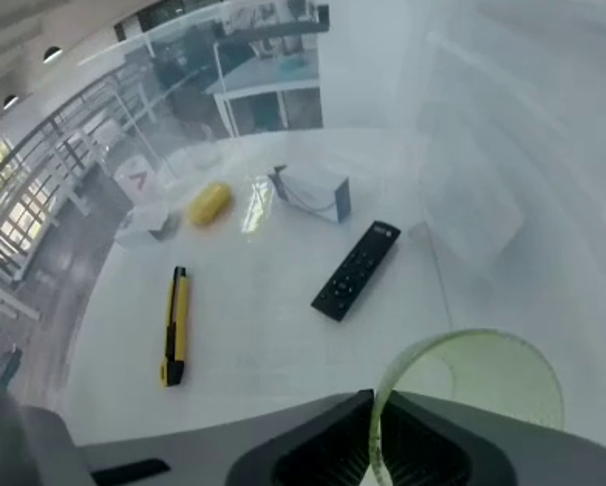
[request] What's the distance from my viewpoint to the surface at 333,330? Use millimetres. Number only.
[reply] 254
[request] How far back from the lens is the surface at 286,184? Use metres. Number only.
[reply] 0.359
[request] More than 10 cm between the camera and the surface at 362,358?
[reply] Yes
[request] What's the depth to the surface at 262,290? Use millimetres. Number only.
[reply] 309
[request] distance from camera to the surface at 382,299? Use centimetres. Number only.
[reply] 26.1
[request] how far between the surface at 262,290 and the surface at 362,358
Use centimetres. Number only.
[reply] 15.4
